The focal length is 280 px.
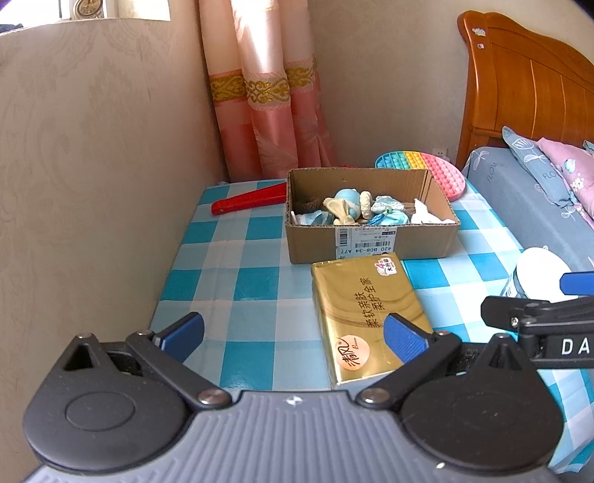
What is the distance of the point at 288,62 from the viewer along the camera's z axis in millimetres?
511

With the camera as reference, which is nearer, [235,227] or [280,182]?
[235,227]

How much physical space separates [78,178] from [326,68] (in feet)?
3.406

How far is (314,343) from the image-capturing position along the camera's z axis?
0.925ft

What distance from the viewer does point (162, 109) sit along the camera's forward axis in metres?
0.353

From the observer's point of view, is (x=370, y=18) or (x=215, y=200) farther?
(x=370, y=18)

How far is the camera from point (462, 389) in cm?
5.5

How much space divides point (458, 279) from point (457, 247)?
2.67 inches

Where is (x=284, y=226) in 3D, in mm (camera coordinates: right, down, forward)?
(-15, -36, 432)

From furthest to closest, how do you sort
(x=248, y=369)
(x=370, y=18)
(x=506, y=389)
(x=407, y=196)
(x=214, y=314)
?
(x=370, y=18)
(x=407, y=196)
(x=214, y=314)
(x=248, y=369)
(x=506, y=389)

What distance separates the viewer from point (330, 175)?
0.415 metres

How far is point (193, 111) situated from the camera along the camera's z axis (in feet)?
1.568

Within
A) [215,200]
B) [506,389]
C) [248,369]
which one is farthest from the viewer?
[215,200]

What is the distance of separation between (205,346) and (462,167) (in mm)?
1225

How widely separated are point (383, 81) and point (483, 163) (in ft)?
1.722

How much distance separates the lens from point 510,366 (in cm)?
6.8

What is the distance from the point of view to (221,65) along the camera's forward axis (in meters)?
0.491

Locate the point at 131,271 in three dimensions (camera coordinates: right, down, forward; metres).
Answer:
(-0.192, 0.026, 0.287)

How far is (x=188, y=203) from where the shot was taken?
465 millimetres

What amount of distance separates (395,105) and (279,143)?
30.46 inches

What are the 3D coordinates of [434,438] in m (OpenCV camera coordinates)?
(0.029, 0.039, 0.041)

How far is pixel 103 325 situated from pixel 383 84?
3.953 ft

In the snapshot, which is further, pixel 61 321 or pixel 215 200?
pixel 215 200
